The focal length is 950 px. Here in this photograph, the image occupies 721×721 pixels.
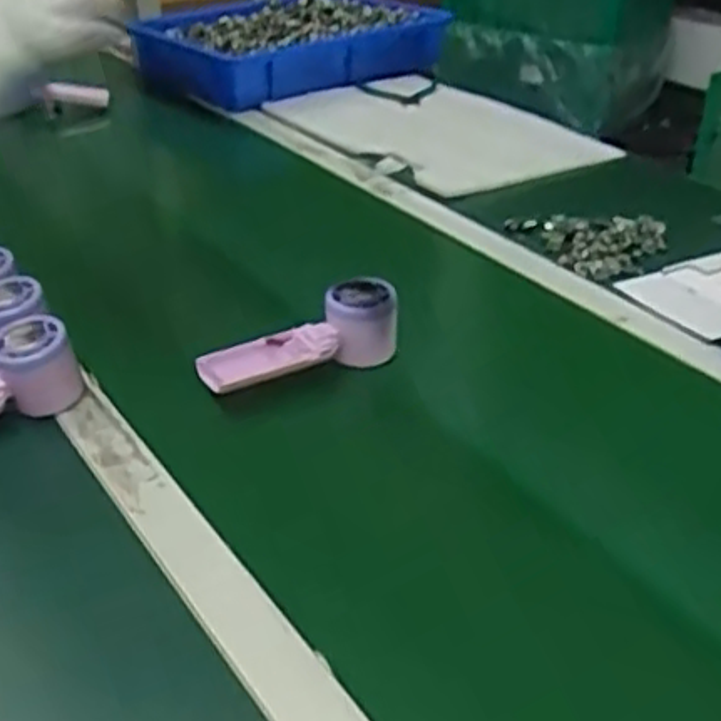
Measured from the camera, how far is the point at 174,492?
618mm

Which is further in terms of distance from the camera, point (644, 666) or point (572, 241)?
point (572, 241)

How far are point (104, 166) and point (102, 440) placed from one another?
883 millimetres

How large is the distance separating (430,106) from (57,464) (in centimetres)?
89.2

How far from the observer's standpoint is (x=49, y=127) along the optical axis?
54.53 inches

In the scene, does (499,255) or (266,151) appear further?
(266,151)

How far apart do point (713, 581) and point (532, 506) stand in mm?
168

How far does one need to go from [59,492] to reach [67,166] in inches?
38.37

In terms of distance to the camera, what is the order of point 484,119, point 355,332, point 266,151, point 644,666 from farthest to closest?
1. point 484,119
2. point 266,151
3. point 355,332
4. point 644,666

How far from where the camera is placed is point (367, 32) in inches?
57.31

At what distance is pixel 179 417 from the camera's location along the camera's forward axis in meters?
0.721

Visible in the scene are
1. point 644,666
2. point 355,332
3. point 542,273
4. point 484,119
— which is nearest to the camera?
point 644,666

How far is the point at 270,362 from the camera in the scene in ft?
2.392

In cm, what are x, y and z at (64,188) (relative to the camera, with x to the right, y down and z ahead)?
(-47.0, -27.4, 148.5)

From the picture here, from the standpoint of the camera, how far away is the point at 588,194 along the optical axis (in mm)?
1144

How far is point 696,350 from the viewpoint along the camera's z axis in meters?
0.806

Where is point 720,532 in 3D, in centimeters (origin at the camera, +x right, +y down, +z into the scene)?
(29.8, 14.3, 81.0)

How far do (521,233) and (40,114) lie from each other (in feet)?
2.523

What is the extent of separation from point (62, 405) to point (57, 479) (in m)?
0.090

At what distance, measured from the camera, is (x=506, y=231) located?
3.202 feet

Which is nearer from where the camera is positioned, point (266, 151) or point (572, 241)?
point (572, 241)

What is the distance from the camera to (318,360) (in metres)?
0.743

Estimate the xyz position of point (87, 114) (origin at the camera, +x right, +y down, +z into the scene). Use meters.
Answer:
(-0.398, -0.359, 1.365)
